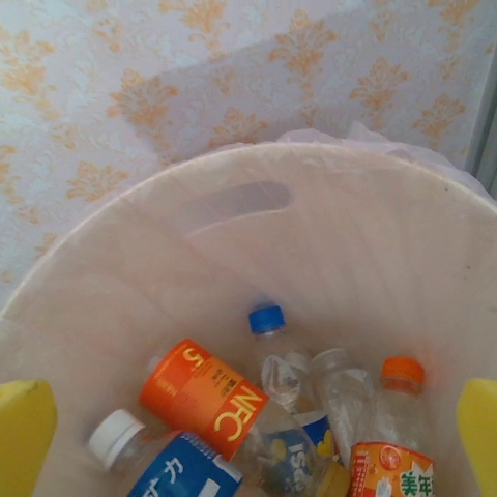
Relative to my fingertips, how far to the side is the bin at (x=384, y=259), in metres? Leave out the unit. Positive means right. 0.086
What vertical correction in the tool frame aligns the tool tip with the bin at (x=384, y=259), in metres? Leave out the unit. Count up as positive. -0.052
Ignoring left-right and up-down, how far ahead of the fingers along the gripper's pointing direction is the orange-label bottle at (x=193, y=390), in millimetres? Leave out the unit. 129
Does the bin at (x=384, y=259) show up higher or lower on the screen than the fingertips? higher
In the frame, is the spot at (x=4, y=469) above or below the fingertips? below
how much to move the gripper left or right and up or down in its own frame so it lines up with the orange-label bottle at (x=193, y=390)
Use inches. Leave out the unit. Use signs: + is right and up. [-1.6, -5.1]
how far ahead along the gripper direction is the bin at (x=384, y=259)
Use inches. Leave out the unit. 6.6
